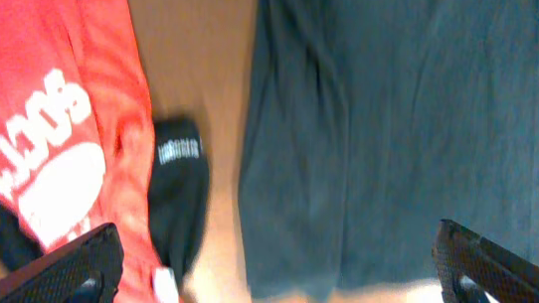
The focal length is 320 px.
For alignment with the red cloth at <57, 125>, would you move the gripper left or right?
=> Left.
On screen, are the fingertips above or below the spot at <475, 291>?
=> Above.
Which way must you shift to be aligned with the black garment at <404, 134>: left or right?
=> Right.
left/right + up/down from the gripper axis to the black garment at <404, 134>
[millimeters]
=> Right 151 mm; down 112 mm.
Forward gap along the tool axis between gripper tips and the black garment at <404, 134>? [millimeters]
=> Approx. 279 mm.
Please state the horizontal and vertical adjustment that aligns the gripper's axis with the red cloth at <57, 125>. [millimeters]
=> Left 258 mm; down 91 mm.
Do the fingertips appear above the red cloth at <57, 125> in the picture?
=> No.
